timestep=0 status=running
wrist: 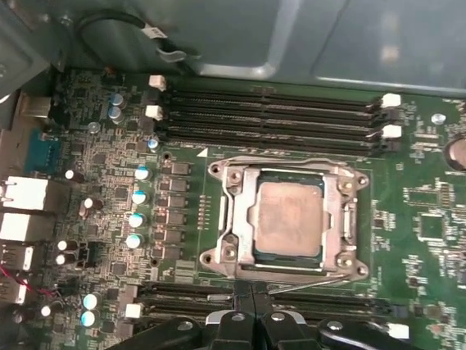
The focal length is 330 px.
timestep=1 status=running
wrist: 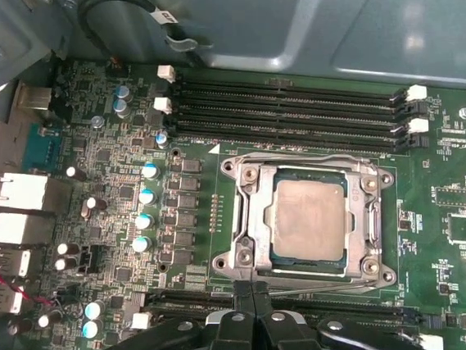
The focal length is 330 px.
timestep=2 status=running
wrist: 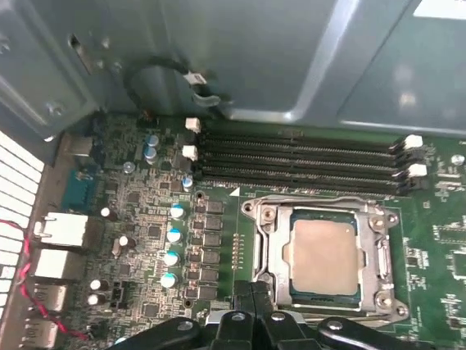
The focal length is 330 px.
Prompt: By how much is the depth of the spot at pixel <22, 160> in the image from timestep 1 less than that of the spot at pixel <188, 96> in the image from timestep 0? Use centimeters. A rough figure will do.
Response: 3 centimetres

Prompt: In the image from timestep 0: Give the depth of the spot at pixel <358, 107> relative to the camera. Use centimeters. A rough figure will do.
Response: 21 centimetres

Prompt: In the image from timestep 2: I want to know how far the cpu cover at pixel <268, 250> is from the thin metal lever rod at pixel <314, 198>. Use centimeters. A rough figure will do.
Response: 5 centimetres

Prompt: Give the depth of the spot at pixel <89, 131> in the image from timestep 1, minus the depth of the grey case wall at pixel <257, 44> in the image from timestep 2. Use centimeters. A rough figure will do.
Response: 3 centimetres

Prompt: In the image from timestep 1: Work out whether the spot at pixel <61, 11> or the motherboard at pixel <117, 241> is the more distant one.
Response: The motherboard at pixel <117, 241>

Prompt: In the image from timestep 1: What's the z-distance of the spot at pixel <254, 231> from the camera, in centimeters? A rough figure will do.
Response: 18 centimetres

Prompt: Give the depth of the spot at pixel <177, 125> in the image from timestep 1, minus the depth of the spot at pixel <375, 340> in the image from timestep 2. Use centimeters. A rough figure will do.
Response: 9 centimetres

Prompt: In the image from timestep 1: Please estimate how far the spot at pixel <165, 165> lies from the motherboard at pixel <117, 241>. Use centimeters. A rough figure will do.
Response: 5 centimetres

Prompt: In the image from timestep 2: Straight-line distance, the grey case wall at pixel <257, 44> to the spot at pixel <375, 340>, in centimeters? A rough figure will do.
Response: 14 centimetres

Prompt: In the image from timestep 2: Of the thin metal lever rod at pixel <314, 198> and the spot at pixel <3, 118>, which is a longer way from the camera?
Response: The thin metal lever rod at pixel <314, 198>

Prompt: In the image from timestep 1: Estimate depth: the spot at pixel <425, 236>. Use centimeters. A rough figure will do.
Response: 19 centimetres

